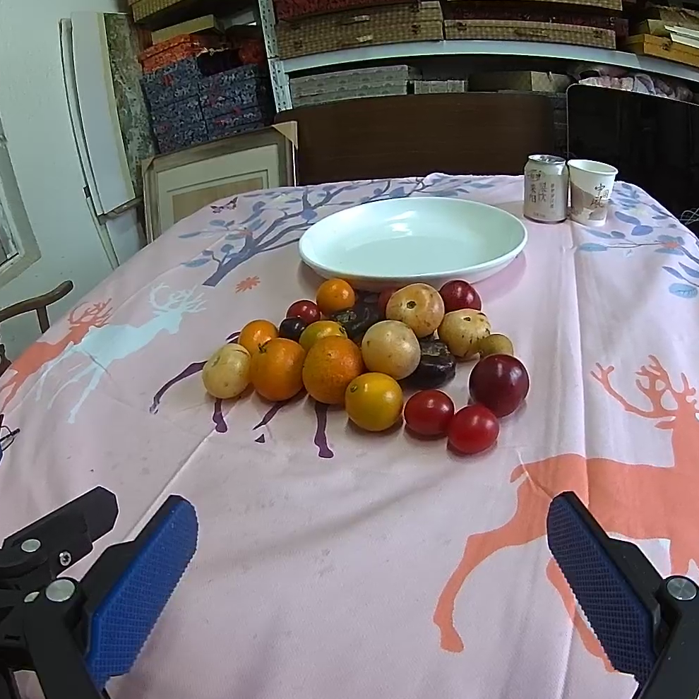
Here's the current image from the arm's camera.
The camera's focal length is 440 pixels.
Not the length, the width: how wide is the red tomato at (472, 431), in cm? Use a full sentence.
Side to side, the width of the red tomato at (472, 431) is about 3.1 centimeters.
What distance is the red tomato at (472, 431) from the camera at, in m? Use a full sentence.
From the viewpoint of this photo, the red tomato at (472, 431) is 0.252 meters away.
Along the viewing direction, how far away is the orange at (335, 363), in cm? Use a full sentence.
The depth of the orange at (335, 363) is 28.7 centimeters.
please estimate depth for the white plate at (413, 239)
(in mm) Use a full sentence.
The white plate at (413, 239) is at a depth of 519 millimeters.
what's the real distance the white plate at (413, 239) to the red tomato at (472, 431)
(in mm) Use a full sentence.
A straight line from the white plate at (413, 239) to the red tomato at (472, 431) would be 335 millimeters long.
